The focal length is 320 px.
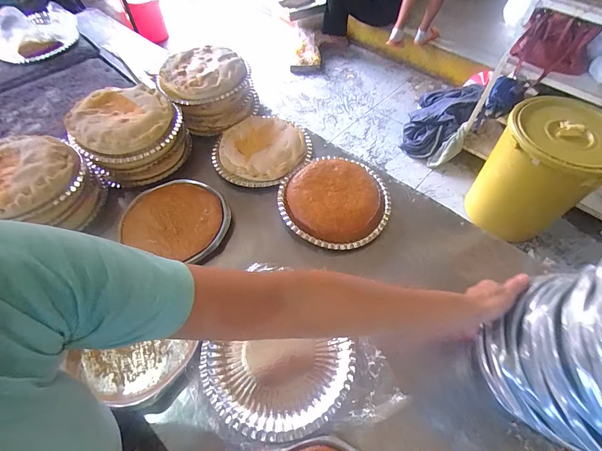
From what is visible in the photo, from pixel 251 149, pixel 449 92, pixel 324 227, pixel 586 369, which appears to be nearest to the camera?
pixel 586 369

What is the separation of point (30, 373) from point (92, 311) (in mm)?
42

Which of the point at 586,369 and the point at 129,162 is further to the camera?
the point at 129,162

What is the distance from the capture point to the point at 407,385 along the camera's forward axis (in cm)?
46.3

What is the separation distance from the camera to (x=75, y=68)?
0.912m

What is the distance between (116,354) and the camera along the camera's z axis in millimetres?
489

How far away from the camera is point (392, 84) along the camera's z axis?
223.9 cm

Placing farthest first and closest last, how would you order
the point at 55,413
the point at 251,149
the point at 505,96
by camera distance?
the point at 505,96 > the point at 251,149 > the point at 55,413

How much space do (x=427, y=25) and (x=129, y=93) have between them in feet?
7.143

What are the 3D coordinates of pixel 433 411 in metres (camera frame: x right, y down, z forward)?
(0.190, 0.267, 0.455)

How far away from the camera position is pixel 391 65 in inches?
94.28

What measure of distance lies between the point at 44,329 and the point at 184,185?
51.1 centimetres

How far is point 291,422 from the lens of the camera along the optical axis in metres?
0.416

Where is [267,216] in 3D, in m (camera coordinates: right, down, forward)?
(-0.067, -0.018, 0.626)

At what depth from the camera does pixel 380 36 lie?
99.05 inches

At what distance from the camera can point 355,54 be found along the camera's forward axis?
2.574 meters

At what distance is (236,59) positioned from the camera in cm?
74.1

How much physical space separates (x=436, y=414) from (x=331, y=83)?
2299mm

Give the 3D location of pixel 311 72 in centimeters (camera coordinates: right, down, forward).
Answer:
(7.7, -115.1, 238.0)

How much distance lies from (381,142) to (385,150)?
0.259ft

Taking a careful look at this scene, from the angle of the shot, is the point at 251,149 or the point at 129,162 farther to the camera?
the point at 251,149

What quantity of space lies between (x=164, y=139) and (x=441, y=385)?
0.661m

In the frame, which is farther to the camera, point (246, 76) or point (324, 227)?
point (246, 76)
